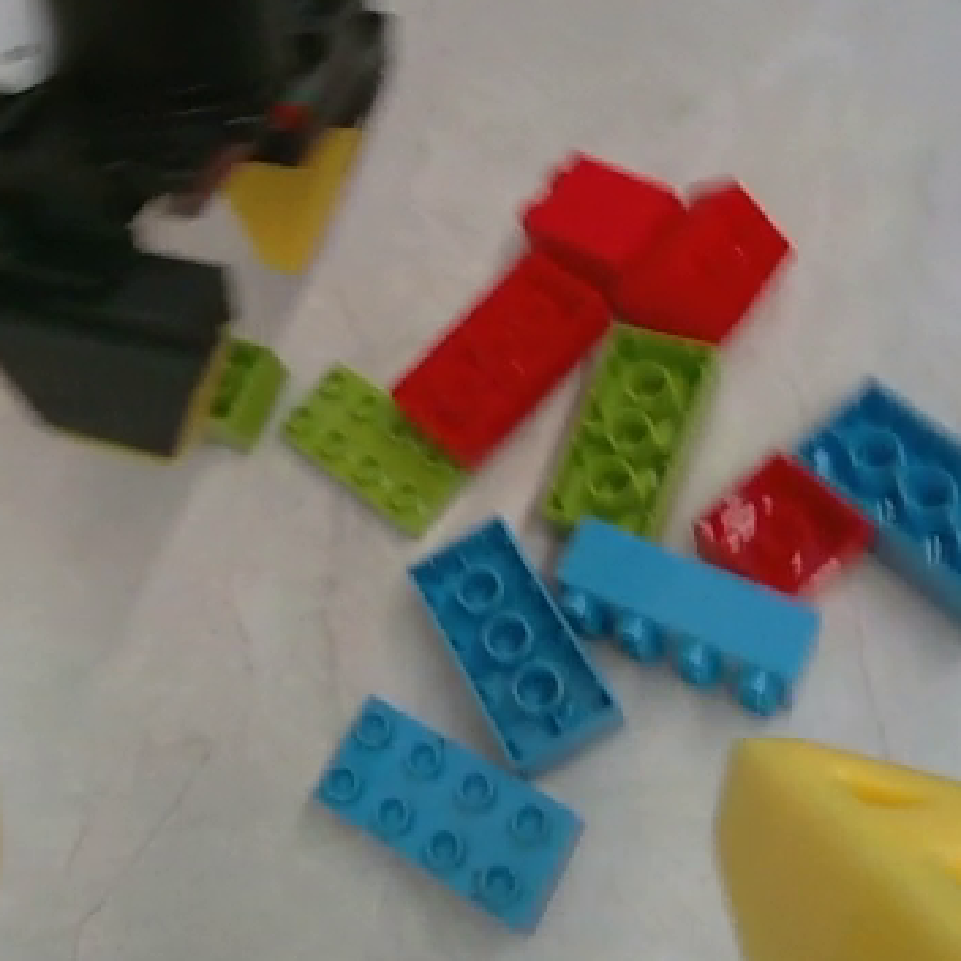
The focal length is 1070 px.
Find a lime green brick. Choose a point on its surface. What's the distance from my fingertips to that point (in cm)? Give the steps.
Where the fingertips would meet: at (355, 797), depth ≈ 9.3 cm
Lime green brick: at (649, 390), depth ≈ 31.7 cm
Ahead = object depth - fingertip depth = 31.7 - 9.3 = 22.4 cm
Right of the fingertips ≈ 8.9 cm
Down from the fingertips ≈ -3.6 cm
Distance = √(ahead² + right² + down²) = √(22.4² + 8.9² + (-3.6)²) = 24.4 cm
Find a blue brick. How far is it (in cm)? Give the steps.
Pixel: (466, 823)
Edges: (338, 748), (560, 879)
Apparent size = √((560 - 338)² + (879 - 748)²) = 258 px
Real size ≈ 6.6 cm
Distance from the camera = focal length × real size / apparent size = 1070 × 6.6 / 258 = 27.4 cm
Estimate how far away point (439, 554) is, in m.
0.30
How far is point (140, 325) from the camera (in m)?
0.23
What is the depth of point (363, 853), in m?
0.29
